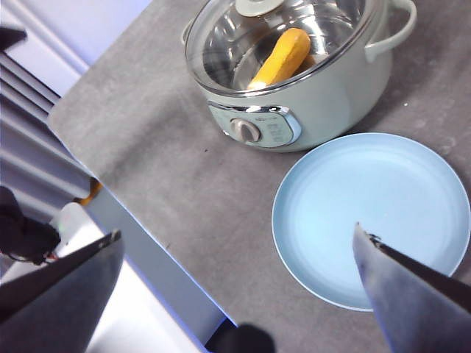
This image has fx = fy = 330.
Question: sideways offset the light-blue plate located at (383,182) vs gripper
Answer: 16.4 cm to the right.

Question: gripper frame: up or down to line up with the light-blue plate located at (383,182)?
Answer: Down.

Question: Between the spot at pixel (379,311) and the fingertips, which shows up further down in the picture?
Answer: The spot at pixel (379,311).

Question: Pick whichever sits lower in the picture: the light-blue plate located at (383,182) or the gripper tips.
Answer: The gripper tips.

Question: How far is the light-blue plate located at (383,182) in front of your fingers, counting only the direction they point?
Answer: 23.9 cm.

